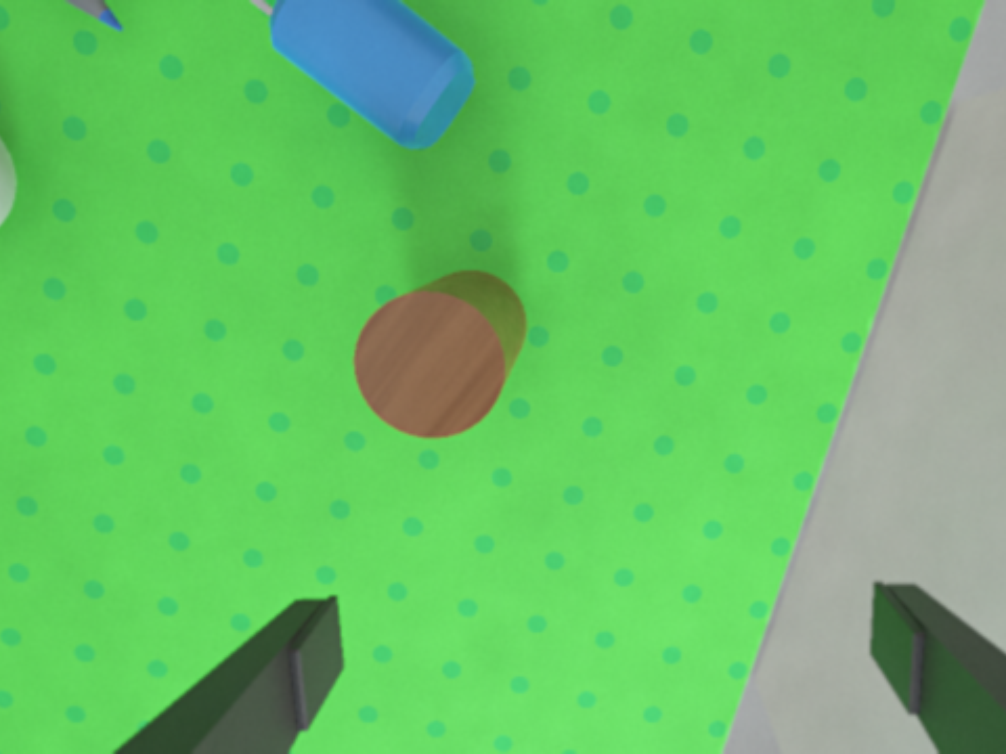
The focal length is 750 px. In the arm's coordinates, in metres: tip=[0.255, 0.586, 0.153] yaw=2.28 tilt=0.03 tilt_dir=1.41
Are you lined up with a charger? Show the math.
Charger: at (376, 61)
Going straight down, the gripper lands at: (597, 449)
Error right in the picture ≈ -0.043 m
Error up in the picture ≈ 0.094 m
Picture right, in the arm's axes = (cos(yaw), sin(yaw)) = (cos(2.28), sin(2.28)) = (-0.651, 0.759)
Picture up, in the arm's axes = (-sin(yaw), cos(yaw)) = (-0.759, -0.651)
Move = error right × picture right + error up × picture up = -0.043 × (-0.651, 0.759) + 0.094 × (-0.759, -0.651) = (-0.043, -0.094) m
Target = tip + move = (0.255, 0.586) + (-0.043, -0.094) = (0.212, 0.492) m
Distance to move = √((-0.043)² + (-0.094)²) = 0.103 m
Lined up (within 0.02 m)? 0.103 ≥ 0.02, so no
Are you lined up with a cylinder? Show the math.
Cylinder: at (441, 352)
Going straight down, the gripper lands at: (597, 449)
Error right in the picture ≈ -0.028 m
Error up in the picture ≈ 0.038 m
Picture right, in the arm's axes = (cos(yaw), sin(yaw)) = (cos(2.28), sin(2.28)) = (-0.651, 0.759)
Picture up, in the arm's axes = (-sin(yaw), cos(yaw)) = (-0.759, -0.651)
Move = error right × picture right + error up × picture up = -0.028 × (-0.651, 0.759) + 0.038 × (-0.759, -0.651) = (-0.011, -0.046) m
Target = tip + move = (0.255, 0.586) + (-0.011, -0.046) = (0.244, 0.540) m
Distance to move = √((-0.011)² + (-0.046)²) = 0.047 m
Lined up (within 0.02 m)? 0.047 ≥ 0.02, so no
